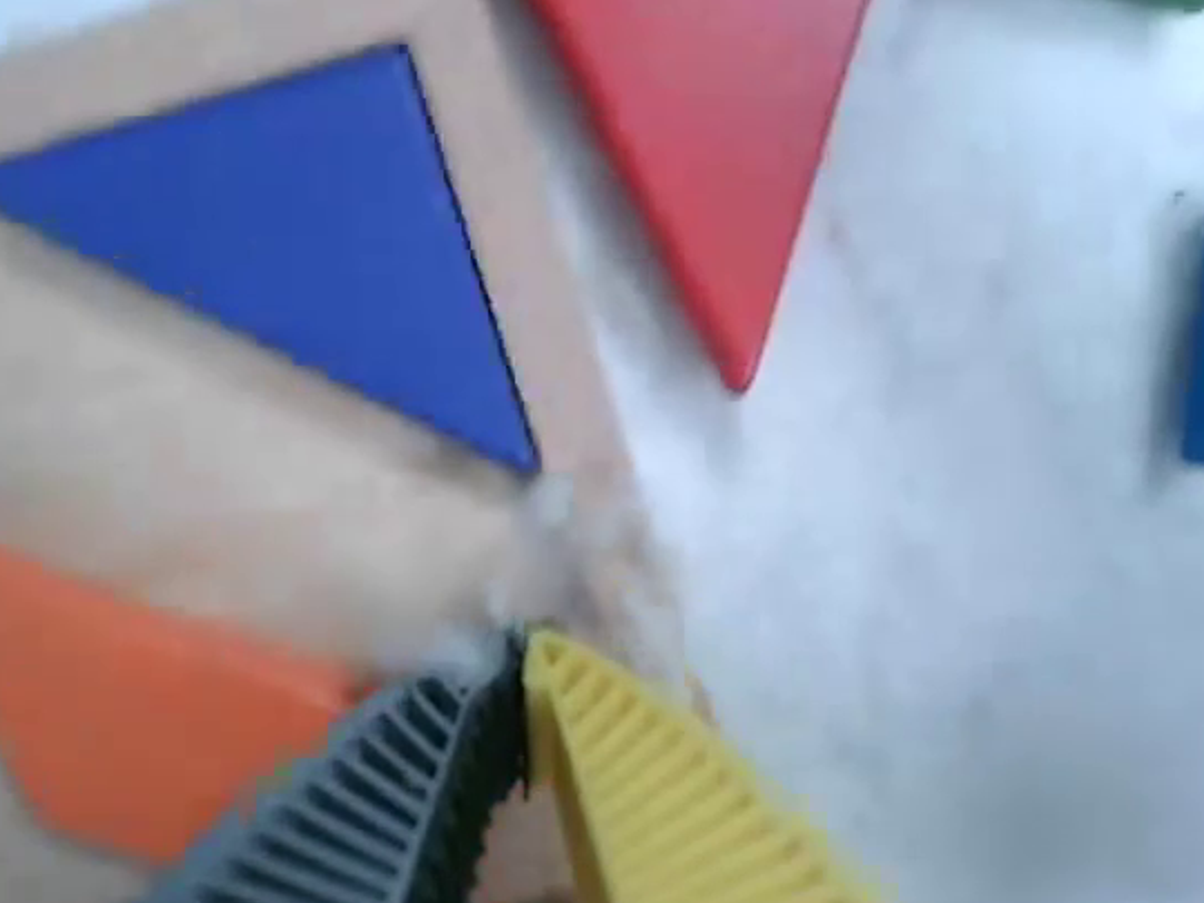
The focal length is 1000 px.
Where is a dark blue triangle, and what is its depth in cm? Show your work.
Position in the image: (286, 226)
Edges: (240, 331), (380, 47)
Size in pixels = √((380 - 240)² + (331 - 47)²) = 317 px
True size ≈ 3.4 cm
Distance = focal length · true size / size in pixels = 1000 · 3.4 / 317 = 10.7 cm
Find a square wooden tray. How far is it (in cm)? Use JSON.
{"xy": [531, 270], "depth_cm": 11.3}
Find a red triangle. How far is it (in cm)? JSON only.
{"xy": [703, 96], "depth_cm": 11.0}
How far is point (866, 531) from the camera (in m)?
0.13
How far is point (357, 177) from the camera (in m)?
0.11
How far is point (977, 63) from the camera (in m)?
0.12
